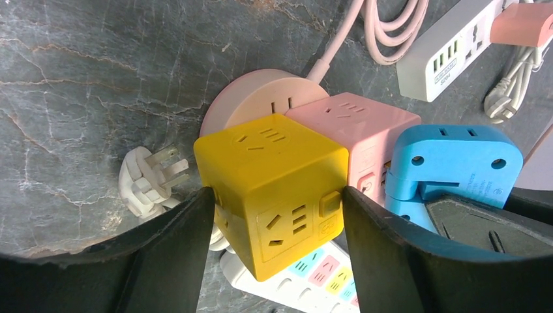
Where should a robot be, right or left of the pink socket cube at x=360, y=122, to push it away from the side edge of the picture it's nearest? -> Right.
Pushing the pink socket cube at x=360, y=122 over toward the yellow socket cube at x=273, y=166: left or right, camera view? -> Left.
